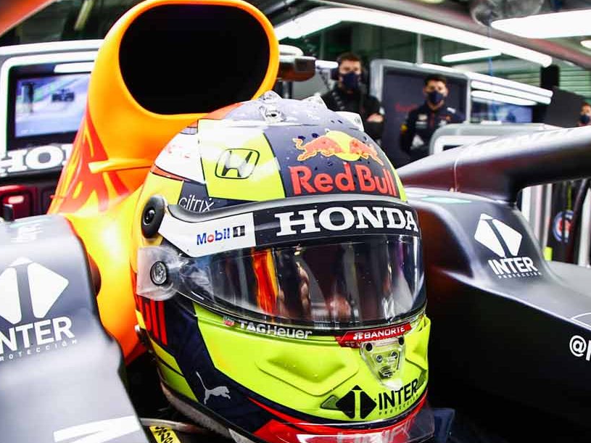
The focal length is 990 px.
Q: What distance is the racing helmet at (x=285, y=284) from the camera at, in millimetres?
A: 797 millimetres
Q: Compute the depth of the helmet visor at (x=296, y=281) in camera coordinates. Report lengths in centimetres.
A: 79.8 centimetres
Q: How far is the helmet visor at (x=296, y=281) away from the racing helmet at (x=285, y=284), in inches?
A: 0.4 inches
